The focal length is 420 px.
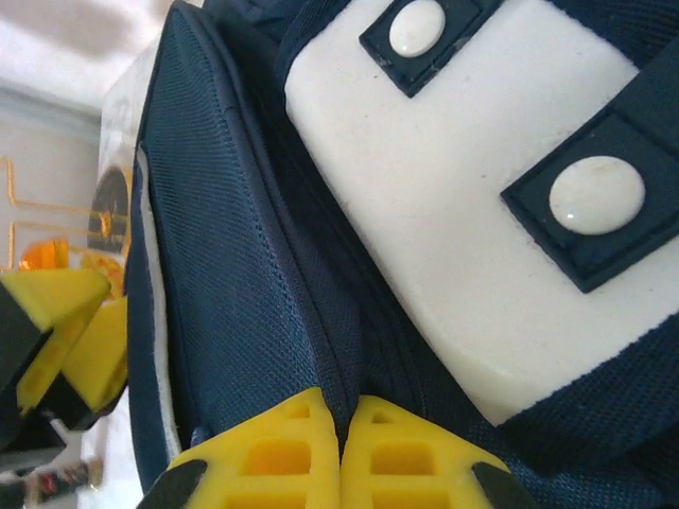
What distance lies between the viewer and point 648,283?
80 millimetres

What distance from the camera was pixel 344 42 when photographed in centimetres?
13.3

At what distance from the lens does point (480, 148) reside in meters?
0.105

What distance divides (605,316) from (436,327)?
37mm

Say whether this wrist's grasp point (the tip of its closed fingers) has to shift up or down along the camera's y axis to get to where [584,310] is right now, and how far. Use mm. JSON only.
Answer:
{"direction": "up", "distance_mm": 25}

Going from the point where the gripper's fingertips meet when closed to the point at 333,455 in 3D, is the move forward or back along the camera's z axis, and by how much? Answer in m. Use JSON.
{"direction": "back", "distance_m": 0.028}

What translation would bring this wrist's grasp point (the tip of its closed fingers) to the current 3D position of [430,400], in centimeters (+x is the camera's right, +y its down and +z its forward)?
(2.3, 0.0, 1.3)

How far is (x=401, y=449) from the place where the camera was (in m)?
0.071

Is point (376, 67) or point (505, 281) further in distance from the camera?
point (376, 67)

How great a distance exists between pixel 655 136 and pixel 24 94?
0.809 meters

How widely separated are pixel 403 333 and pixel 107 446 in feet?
1.791

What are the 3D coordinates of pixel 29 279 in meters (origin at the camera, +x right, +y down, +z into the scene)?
(-0.135, 0.009, 0.180)

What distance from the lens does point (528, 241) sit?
9.5 centimetres

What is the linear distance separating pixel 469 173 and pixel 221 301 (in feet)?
0.313

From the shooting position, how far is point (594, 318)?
0.085m

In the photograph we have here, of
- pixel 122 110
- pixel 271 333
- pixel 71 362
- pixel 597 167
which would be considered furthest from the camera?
pixel 122 110

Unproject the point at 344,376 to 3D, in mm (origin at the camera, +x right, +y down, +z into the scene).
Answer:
(1, 27, 94)

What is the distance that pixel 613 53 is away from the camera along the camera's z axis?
0.297 ft

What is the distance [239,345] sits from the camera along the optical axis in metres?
0.140

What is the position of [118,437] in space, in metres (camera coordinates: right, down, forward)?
(-0.262, 0.213, 0.491)

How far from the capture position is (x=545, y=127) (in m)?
0.097

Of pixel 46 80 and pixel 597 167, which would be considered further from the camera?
pixel 46 80

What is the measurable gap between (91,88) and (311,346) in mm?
713

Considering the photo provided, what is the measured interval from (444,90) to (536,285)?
58 millimetres

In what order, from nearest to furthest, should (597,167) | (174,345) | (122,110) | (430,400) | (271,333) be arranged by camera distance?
1. (597,167)
2. (430,400)
3. (271,333)
4. (174,345)
5. (122,110)

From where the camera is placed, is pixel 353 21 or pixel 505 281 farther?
pixel 353 21

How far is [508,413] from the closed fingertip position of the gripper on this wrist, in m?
0.039
